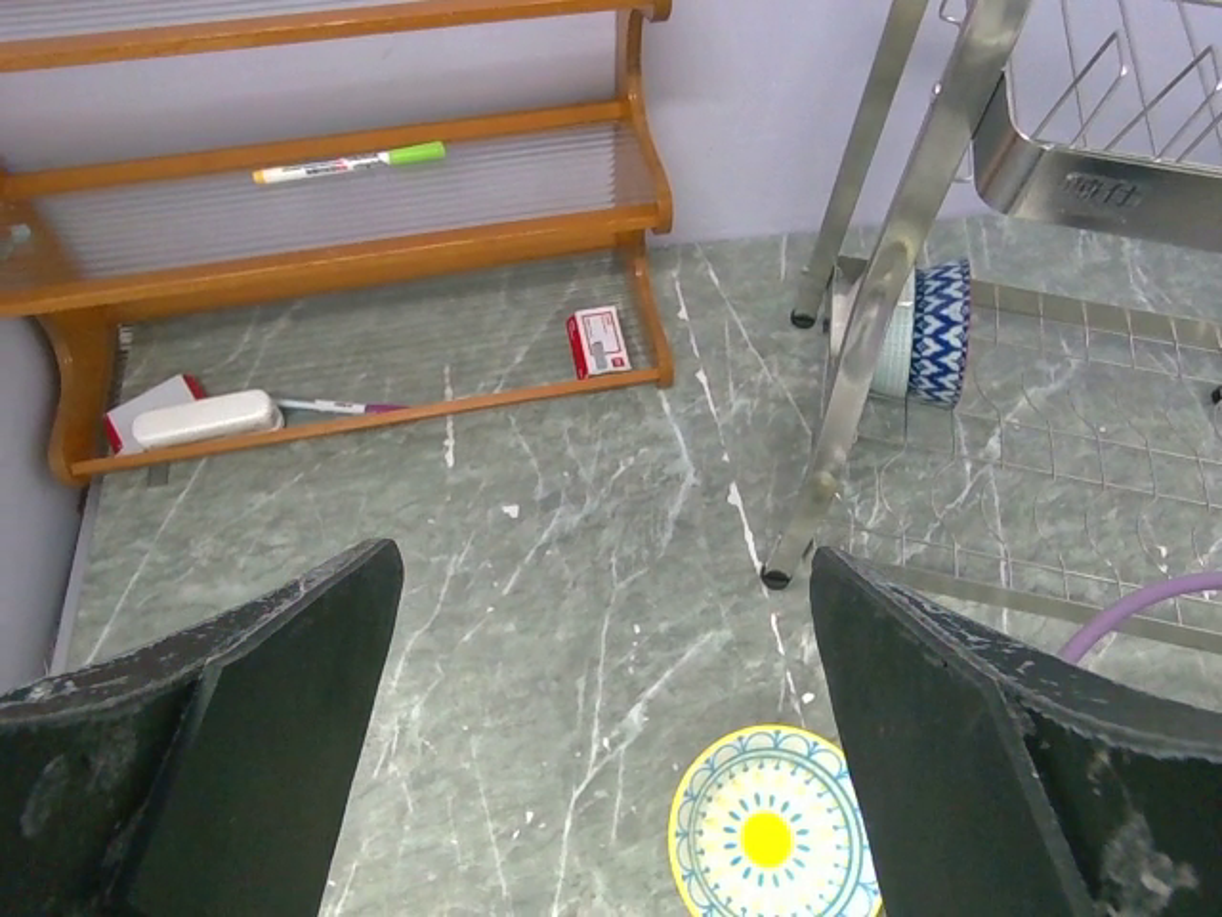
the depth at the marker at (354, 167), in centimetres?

56.5 centimetres, roughly.

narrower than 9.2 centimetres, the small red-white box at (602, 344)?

Yep

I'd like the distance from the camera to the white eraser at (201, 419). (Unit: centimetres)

58.5 centimetres, roughly.

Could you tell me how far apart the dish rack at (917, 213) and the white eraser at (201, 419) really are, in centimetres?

My estimate is 52.9 centimetres.

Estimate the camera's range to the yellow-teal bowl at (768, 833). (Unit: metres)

Close to 0.457 metres.

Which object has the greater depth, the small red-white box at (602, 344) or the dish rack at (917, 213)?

Probably the small red-white box.

